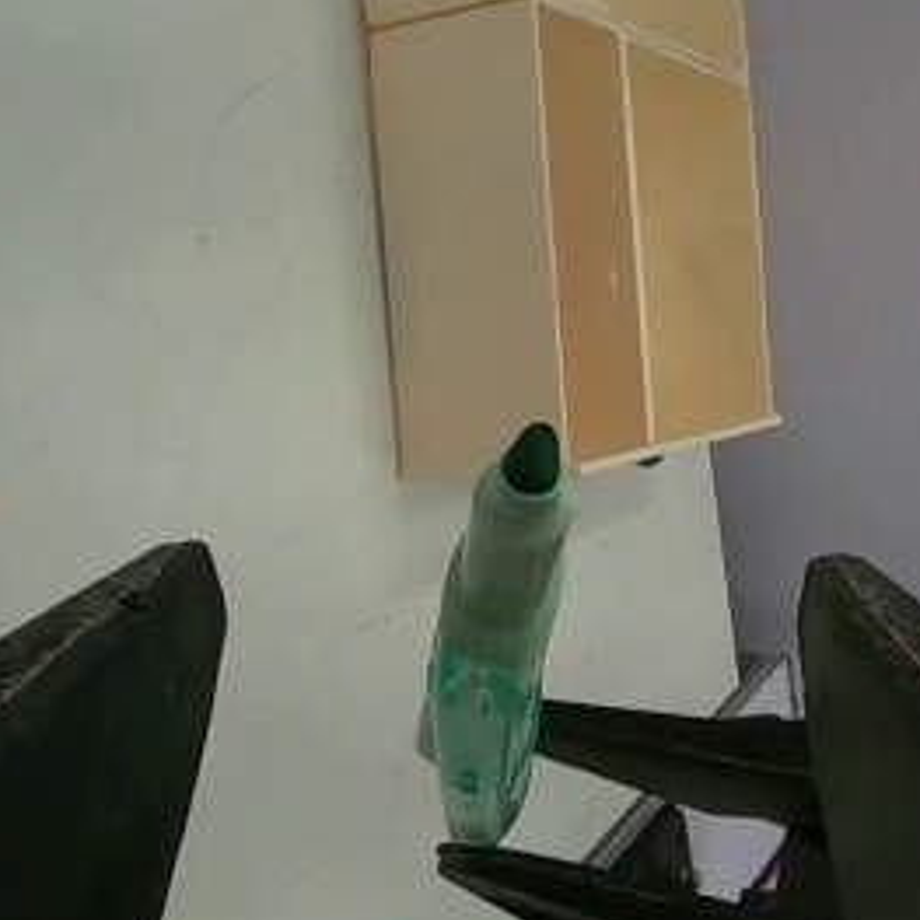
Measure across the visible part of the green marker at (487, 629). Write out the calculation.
Actual span: about 1.4 cm
Endpoints: (440, 622), (547, 640)
Apparent span = sqrt((547 - 440)^2 + (640 - 622)^2) = 109 px
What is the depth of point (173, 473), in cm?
40.6
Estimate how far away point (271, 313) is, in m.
0.450
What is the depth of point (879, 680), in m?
0.111
